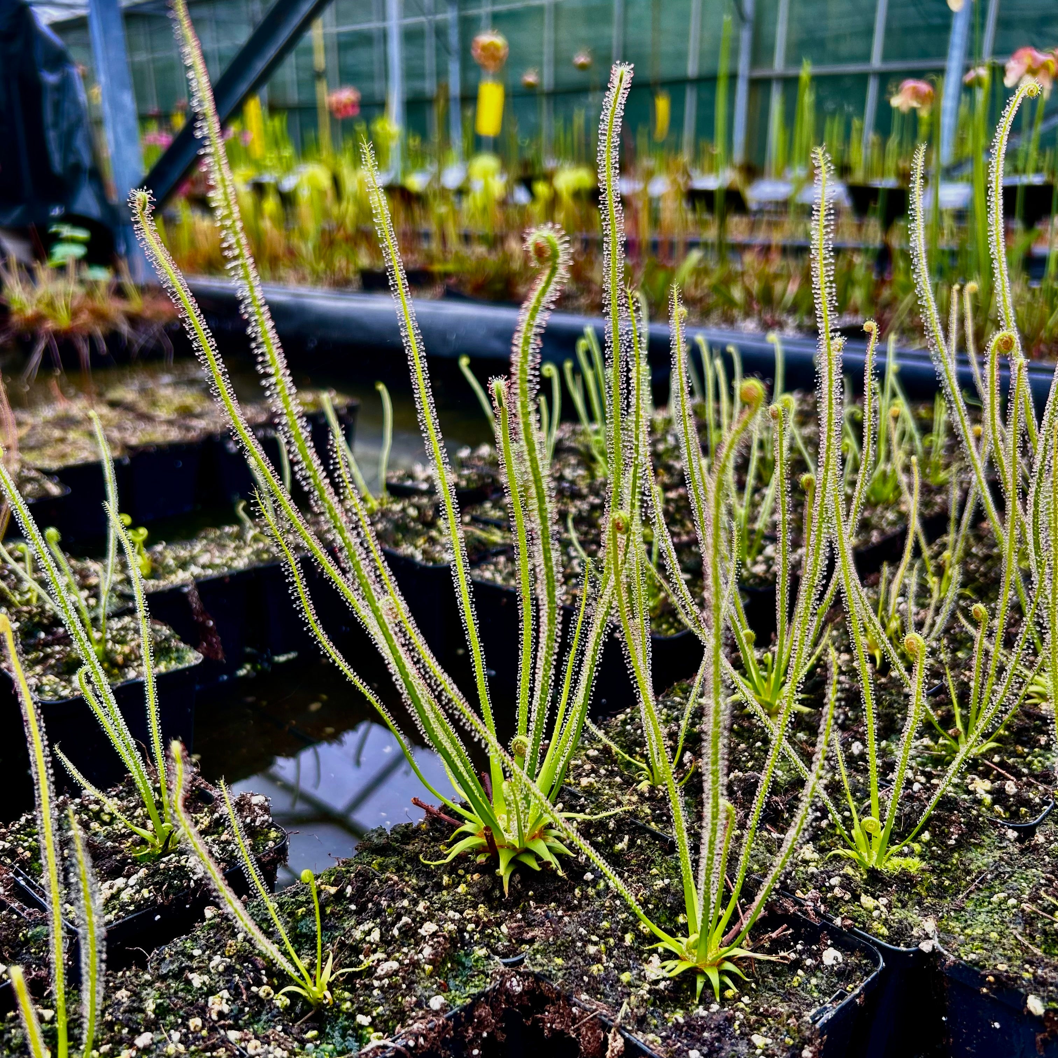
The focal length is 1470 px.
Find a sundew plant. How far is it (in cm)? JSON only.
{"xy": [259, 890], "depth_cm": 36.5}
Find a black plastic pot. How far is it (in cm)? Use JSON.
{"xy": [159, 915], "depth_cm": 39.8}
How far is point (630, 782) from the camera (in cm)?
43.0
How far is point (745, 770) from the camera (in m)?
0.440
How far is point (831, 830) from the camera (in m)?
0.413
